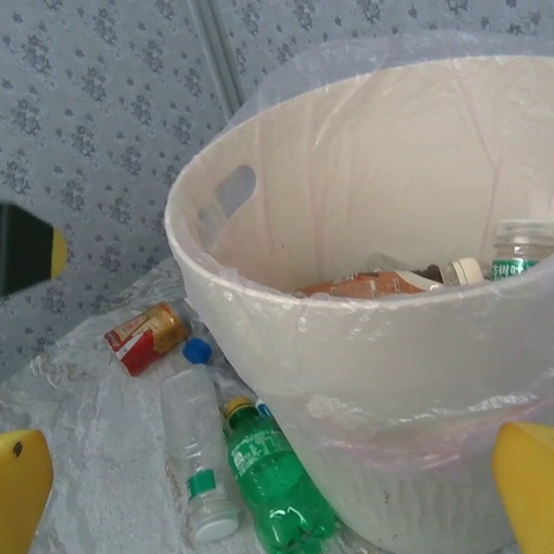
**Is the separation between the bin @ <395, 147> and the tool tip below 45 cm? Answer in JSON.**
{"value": true}

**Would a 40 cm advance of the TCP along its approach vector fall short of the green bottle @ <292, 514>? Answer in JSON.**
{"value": false}

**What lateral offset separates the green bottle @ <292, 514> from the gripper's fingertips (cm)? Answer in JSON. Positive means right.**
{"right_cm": 2}

